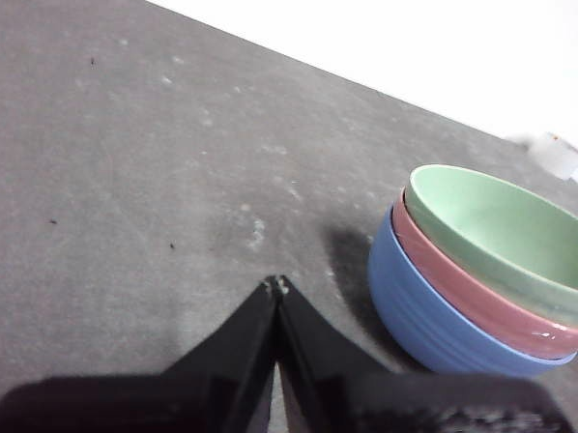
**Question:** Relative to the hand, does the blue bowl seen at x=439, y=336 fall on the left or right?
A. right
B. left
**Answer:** A.

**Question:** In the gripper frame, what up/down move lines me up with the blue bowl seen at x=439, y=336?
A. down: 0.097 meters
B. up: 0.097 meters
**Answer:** A.

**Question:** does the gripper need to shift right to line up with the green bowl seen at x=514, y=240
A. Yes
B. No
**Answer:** A.

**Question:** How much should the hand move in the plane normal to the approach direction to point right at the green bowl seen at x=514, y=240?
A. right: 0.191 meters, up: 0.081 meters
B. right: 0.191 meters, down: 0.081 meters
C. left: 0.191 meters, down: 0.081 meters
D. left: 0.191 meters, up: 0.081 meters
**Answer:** B.

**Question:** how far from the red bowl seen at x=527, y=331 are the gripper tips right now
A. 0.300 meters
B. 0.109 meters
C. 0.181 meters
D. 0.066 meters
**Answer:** C.

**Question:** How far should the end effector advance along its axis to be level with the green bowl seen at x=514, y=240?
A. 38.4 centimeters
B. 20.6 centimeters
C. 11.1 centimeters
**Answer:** B.

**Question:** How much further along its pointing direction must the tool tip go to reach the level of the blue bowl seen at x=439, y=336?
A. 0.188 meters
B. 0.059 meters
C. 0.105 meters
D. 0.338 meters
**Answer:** C.

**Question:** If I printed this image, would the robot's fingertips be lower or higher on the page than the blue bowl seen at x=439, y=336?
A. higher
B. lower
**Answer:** A.

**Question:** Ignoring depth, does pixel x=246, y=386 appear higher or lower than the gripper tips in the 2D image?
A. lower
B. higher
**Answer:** A.

